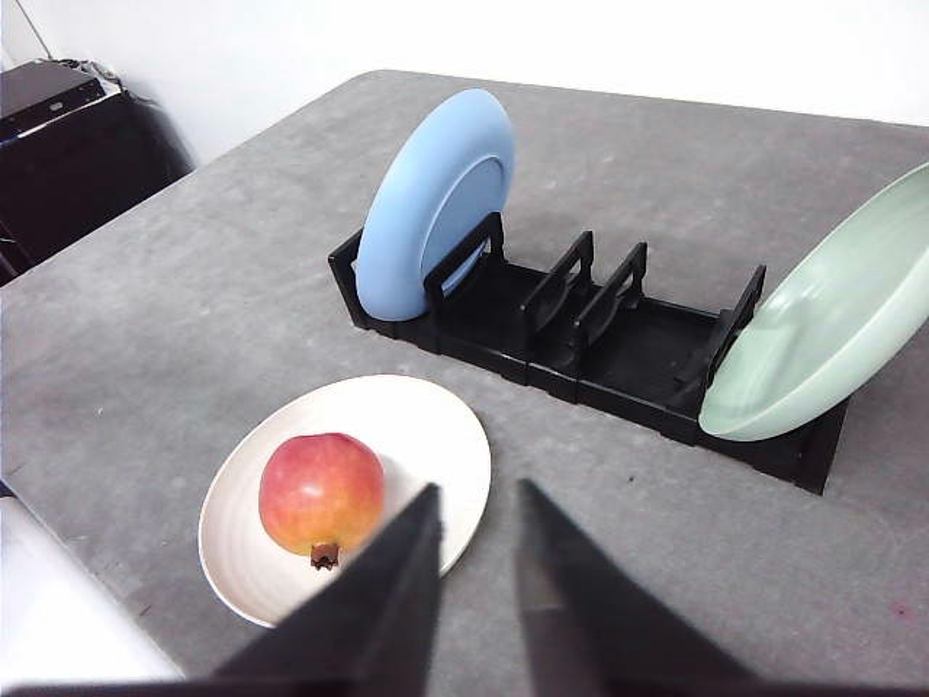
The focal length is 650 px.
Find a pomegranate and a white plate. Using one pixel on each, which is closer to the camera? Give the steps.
Pomegranate: pixel (322, 492), depth ≈ 39.7 cm
White plate: pixel (423, 437), depth ≈ 48.3 cm
Depths: 39.7 < 48.3
Answer: pomegranate
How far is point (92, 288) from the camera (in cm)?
74.3
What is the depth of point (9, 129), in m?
1.42
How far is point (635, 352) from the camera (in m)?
0.51
